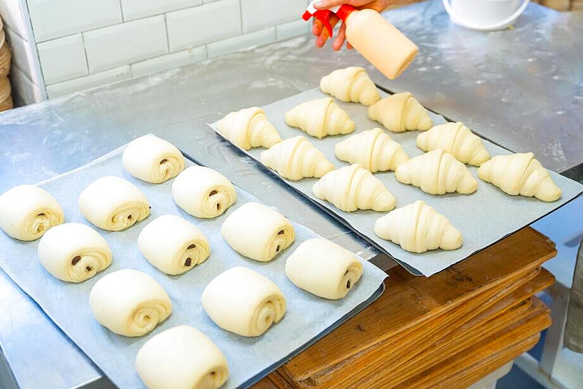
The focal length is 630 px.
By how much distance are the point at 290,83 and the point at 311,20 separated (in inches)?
21.7

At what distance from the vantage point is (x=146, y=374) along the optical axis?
1.03 meters

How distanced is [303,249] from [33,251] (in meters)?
0.58

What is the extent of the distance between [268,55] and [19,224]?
1.16m

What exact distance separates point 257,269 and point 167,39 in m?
1.12

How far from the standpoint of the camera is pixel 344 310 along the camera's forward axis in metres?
1.19

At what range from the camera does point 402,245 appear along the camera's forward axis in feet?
4.32

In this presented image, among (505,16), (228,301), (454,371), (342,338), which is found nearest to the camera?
(228,301)

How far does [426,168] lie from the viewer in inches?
57.6

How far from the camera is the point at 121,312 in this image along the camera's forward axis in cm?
110

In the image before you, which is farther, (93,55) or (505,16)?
(505,16)

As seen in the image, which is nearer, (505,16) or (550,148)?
(550,148)

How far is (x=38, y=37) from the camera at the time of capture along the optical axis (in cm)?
186

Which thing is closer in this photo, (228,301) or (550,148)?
(228,301)

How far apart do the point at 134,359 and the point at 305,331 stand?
1.01 ft

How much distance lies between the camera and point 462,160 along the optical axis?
1.59 metres

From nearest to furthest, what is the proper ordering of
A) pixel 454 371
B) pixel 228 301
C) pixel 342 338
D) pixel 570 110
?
pixel 228 301
pixel 342 338
pixel 454 371
pixel 570 110

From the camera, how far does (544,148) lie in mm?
1682

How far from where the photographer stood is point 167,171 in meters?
1.55

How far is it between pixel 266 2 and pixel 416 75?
2.01ft

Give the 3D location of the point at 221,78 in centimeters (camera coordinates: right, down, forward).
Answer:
(-23, -38, 206)

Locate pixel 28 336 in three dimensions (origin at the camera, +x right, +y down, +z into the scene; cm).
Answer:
(-48, 26, 114)

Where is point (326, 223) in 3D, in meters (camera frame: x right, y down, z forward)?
(0.08, 0.07, 1.44)
